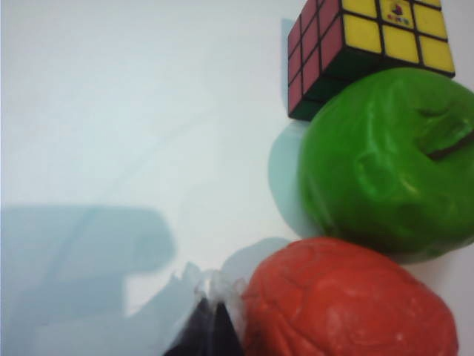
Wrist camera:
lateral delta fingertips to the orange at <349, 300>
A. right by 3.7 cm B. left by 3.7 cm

A.

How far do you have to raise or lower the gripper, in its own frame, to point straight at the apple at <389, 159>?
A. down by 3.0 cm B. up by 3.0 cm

B.

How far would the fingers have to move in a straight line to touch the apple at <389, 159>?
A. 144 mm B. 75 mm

B.

